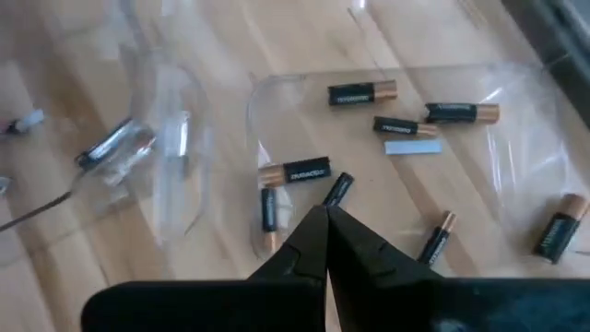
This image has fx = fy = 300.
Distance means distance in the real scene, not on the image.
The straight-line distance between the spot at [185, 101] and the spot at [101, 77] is 7 cm.
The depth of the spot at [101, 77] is 24 cm.
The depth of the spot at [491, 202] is 22 cm.
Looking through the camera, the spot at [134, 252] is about 22 cm away.
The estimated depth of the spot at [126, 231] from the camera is 22 cm.
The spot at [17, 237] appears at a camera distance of 22 cm.
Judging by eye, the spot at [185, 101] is 24 cm from the camera.
